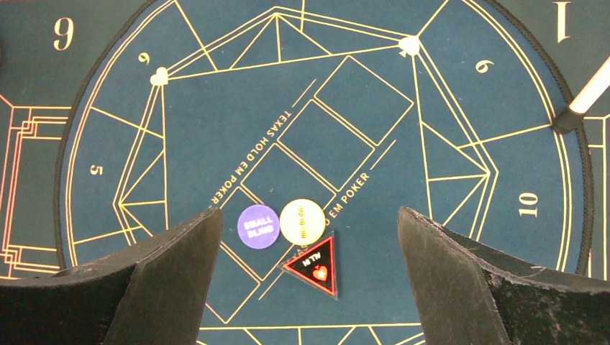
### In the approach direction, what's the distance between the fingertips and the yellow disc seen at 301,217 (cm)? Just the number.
11.3

